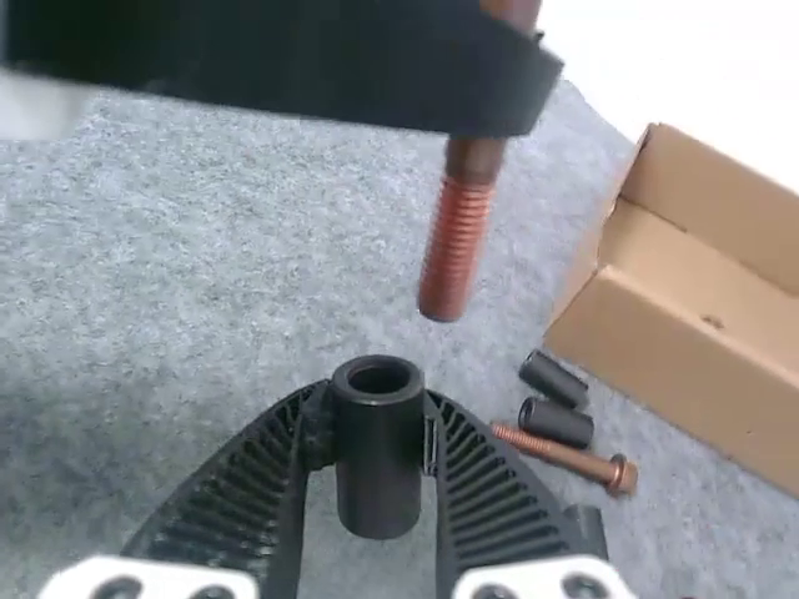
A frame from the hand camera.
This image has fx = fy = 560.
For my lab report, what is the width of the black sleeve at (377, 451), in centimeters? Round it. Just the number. 2
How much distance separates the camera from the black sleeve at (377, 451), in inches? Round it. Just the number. 5
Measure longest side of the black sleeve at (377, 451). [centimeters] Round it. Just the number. 4
